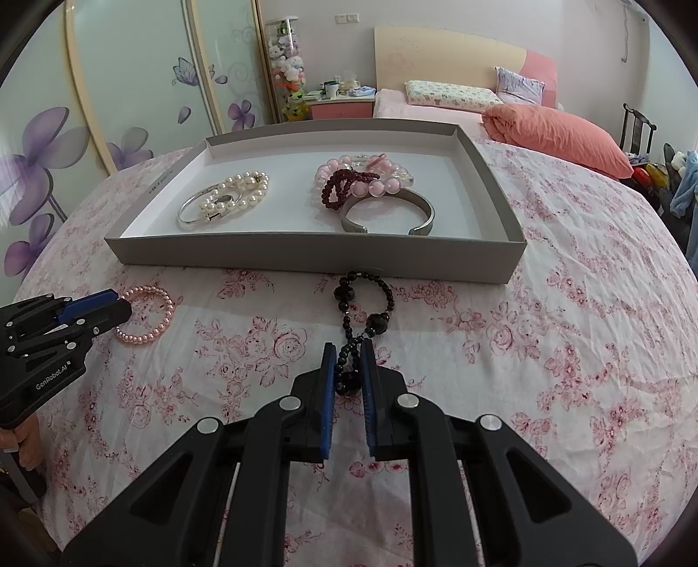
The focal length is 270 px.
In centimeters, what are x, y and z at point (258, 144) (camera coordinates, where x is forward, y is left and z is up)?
(29.4, 11.4, 17.5)

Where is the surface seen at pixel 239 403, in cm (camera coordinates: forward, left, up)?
(11.6, 5.4, -5.9)

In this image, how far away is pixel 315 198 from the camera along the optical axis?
0.216 m

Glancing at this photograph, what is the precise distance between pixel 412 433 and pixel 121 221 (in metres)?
0.286

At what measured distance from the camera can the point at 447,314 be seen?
14.0 centimetres

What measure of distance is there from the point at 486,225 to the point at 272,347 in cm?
16.5

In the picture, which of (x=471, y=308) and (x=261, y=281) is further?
(x=261, y=281)

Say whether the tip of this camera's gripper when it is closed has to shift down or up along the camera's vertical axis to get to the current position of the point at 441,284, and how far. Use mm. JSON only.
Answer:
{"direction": "up", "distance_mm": 36}

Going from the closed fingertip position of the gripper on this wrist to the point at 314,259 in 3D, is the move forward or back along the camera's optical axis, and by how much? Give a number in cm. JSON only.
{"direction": "forward", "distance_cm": 2.3}

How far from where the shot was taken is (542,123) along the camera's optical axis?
72.8cm

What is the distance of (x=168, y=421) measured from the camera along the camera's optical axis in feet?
0.351

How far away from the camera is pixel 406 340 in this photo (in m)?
0.132

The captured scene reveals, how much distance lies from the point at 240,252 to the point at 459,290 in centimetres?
13.4

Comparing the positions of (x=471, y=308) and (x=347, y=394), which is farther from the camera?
(x=471, y=308)

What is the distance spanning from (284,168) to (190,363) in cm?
21.2

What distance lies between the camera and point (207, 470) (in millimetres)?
47

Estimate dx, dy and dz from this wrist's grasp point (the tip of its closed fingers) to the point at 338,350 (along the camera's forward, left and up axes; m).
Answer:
(0.002, 0.006, 0.003)

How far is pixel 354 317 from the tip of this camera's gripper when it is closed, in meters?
0.023

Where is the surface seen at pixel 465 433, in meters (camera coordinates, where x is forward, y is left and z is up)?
(0.064, -0.034, -0.044)

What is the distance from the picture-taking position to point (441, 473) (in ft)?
0.154

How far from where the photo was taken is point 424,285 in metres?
0.154

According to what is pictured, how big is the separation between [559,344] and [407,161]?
0.219 m

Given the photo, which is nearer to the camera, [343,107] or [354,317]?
[354,317]

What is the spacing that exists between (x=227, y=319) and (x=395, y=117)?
143.7 centimetres

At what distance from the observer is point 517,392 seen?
107 mm

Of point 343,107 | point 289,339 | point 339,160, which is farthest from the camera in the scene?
point 343,107

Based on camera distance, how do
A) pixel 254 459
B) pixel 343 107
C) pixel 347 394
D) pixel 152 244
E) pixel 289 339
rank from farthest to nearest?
pixel 343 107, pixel 152 244, pixel 289 339, pixel 347 394, pixel 254 459
